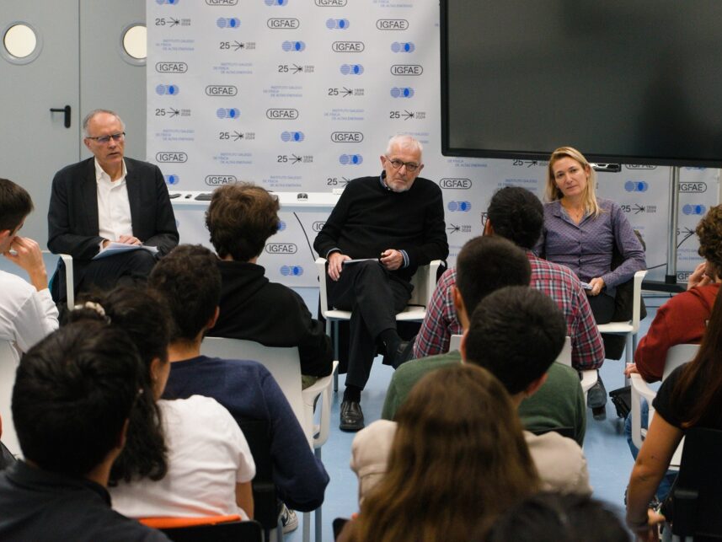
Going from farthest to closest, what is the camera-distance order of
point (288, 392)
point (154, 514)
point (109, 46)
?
point (109, 46) → point (288, 392) → point (154, 514)

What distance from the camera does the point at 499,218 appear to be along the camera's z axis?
3.48 meters

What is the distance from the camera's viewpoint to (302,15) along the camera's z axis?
7.07 meters

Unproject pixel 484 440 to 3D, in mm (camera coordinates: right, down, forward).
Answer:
(156, 215, 1238)

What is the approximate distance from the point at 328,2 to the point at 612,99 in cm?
216

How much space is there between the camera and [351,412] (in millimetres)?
4294

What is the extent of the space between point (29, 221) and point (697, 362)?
7264 mm

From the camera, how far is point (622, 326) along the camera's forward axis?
429 centimetres

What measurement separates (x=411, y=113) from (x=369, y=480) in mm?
5582

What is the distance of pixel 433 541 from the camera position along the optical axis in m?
1.23

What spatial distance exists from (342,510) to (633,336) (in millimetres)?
1795

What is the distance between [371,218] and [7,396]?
7.83 feet

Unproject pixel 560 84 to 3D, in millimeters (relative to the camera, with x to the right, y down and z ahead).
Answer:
(1332, -1242, 6487)

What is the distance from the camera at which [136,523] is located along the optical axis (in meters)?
1.33

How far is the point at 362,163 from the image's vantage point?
714 cm

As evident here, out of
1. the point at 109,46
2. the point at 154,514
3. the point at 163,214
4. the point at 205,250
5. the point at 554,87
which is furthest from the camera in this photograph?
the point at 109,46

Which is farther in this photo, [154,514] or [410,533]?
[154,514]

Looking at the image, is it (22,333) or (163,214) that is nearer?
(22,333)

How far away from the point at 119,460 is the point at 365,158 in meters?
5.63

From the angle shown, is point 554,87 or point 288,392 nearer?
point 288,392

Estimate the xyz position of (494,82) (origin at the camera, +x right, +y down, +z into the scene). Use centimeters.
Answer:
(90, -128, 660)

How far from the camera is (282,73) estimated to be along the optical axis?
23.4 ft

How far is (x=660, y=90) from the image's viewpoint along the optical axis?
6.28 metres
